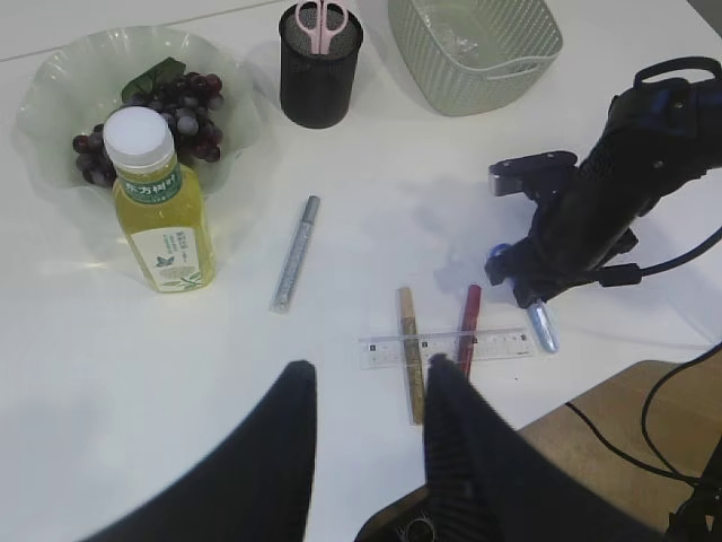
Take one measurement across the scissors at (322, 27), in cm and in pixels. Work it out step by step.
True size ≈ 4.5 cm
Opposite edges: (300, 27), (344, 27)
Size in pixels = 344 - 300 = 44 px
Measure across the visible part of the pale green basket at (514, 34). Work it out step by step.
True size ≈ 17.1 cm
Opposite edges: (404, 58), (555, 58)
Size in pixels = 555 - 404 = 151 px
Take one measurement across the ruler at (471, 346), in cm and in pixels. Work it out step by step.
True size ≈ 17.3 cm
Opposite edges: (360, 354), (533, 342)
Size in pixels = √((533 - 360)² + (354 - 342)²) = 173 px
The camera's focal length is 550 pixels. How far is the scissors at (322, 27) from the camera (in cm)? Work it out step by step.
Depth = focal length × true size / size in pixels = 550 × 4.5 / 44 = 56.2 cm
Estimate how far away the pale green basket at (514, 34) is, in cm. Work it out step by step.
Depth = focal length × true size / size in pixels = 550 × 17.1 / 151 = 62.3 cm
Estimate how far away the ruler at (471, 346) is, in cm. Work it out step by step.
Depth = focal length × true size / size in pixels = 550 × 17.3 / 173 = 55.0 cm
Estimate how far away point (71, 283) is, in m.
0.505
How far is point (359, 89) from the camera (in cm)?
65.8
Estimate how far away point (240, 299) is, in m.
0.524
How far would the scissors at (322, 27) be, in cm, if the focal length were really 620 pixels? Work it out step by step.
Depth = focal length × true size / size in pixels = 620 × 4.5 / 44 = 63.4 cm
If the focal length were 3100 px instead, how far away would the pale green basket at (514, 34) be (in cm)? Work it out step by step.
Depth = focal length × true size / size in pixels = 3100 × 17.1 / 151 = 351.1 cm
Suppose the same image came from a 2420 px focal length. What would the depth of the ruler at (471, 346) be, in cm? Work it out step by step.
Depth = focal length × true size / size in pixels = 2420 × 17.3 / 173 = 242.0 cm
